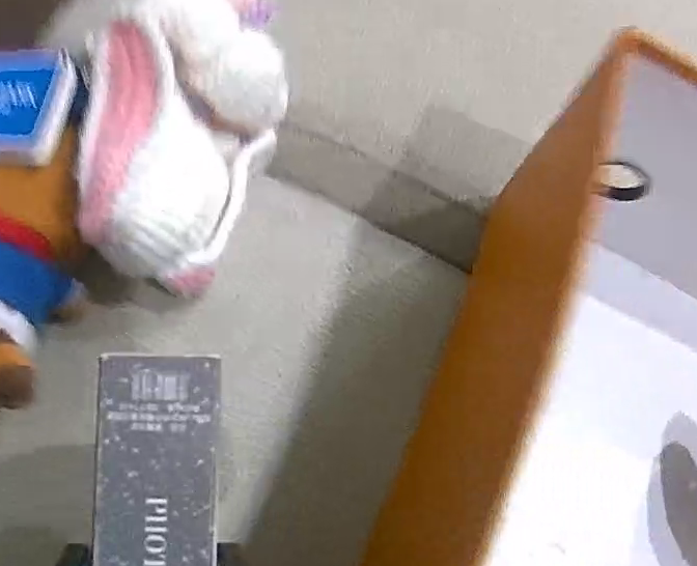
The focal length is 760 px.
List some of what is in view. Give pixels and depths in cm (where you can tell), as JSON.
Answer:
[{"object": "orange box", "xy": [457, 406]}, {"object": "narrow dark grey speckled box", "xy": [157, 541], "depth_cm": 11.8}]

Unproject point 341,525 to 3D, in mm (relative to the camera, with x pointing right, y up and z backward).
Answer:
(-1, -94, -291)

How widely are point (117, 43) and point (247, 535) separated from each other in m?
0.19

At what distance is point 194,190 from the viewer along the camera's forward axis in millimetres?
281

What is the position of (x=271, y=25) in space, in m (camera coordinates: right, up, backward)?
(-0.034, 0.131, -0.374)

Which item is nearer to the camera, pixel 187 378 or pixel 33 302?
pixel 187 378

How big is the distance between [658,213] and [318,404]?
0.16 meters

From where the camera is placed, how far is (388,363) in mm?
319

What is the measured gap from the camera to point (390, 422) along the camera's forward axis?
310mm

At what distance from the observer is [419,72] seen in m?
0.37

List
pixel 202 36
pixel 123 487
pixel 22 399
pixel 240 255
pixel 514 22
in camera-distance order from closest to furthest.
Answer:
pixel 123 487 → pixel 22 399 → pixel 202 36 → pixel 240 255 → pixel 514 22

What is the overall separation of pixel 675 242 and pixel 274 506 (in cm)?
19.3

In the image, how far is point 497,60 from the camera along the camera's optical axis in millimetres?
382

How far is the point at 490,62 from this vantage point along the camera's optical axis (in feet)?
1.25

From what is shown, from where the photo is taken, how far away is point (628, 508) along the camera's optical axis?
30.4cm

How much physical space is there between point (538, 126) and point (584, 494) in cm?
17.5

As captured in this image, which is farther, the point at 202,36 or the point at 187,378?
the point at 202,36

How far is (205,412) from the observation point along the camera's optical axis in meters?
0.13
